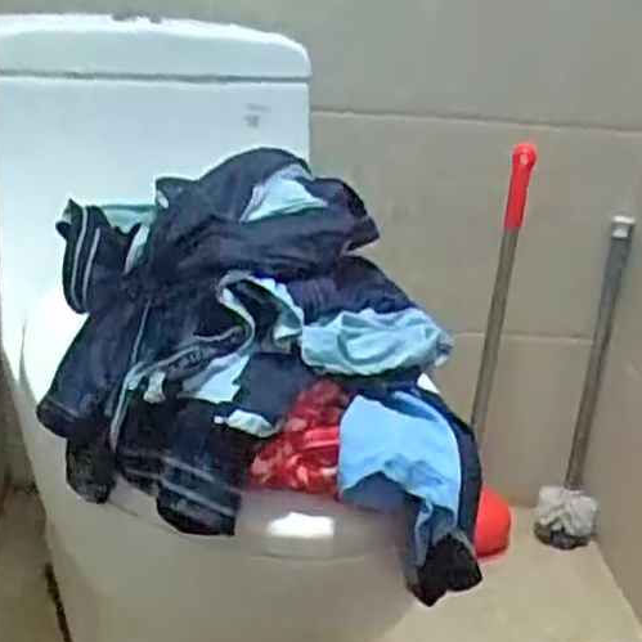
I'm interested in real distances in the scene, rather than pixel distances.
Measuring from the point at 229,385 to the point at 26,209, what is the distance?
2.521 feet

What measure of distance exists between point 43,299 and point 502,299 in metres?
0.66

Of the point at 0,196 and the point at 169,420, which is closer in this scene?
the point at 169,420

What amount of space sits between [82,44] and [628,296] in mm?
770

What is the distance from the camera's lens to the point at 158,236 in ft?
2.16

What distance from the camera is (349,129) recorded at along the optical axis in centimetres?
131.1

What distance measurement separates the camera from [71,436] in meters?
0.65

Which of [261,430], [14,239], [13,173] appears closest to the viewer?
[261,430]

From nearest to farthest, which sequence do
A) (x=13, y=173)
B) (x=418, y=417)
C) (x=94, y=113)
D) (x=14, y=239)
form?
(x=418, y=417)
(x=94, y=113)
(x=13, y=173)
(x=14, y=239)

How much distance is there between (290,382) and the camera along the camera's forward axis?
2.026ft

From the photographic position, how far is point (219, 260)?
2.106 feet

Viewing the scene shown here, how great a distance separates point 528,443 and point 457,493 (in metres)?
0.84

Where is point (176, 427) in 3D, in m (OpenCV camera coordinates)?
(-0.096, 0.071, 0.623)

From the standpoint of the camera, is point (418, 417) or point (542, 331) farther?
point (542, 331)

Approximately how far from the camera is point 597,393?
131.3 centimetres

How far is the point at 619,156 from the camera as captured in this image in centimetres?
117.7

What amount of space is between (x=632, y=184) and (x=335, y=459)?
2.432 feet

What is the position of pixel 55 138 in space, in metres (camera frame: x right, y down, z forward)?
(-0.312, -0.214, 1.117)

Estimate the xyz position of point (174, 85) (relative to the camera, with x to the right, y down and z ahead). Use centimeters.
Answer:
(-15.2, -24.4, 98.8)

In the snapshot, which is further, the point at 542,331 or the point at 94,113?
the point at 542,331

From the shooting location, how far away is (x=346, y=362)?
646 mm

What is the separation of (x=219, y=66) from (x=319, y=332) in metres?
0.46

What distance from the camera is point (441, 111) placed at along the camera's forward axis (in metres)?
1.23
